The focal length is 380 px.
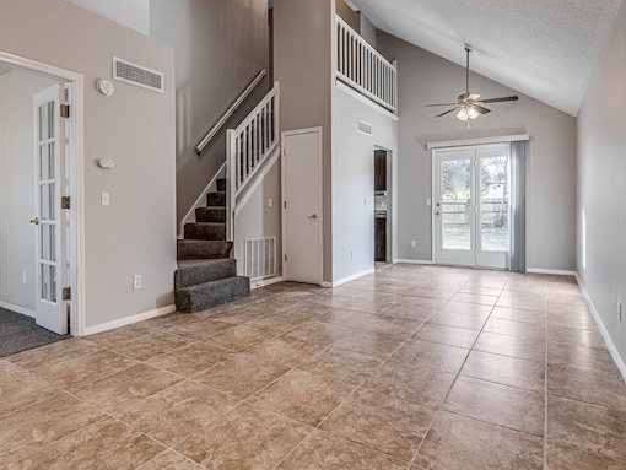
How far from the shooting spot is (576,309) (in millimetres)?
4115

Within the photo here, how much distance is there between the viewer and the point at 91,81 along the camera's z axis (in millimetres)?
3229

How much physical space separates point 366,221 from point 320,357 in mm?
3696

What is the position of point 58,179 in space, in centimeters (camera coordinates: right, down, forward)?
(-223, -49, 331)

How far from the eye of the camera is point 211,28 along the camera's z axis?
602 centimetres

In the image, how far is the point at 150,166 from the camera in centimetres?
374

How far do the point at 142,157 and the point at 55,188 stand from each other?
30.7 inches

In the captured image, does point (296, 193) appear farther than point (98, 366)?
Yes

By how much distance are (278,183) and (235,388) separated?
3.66 m

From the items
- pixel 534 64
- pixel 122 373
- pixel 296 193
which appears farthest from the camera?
pixel 296 193

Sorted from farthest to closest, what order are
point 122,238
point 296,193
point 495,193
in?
point 495,193
point 296,193
point 122,238

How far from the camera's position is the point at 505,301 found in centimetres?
449

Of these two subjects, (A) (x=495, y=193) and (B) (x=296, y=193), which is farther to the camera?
(A) (x=495, y=193)

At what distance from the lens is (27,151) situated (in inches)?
155

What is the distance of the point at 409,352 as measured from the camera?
2900mm

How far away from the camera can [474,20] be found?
4087 mm

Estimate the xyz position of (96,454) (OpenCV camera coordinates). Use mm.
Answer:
(-966, 977, 1720)

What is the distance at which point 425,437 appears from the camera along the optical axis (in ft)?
6.04

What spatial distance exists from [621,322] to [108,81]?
4.43 meters

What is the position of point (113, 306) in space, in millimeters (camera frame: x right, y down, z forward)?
(-1833, 650, 3506)

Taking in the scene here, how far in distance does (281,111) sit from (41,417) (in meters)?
4.64

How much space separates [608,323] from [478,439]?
82.9 inches

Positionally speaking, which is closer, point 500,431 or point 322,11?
point 500,431
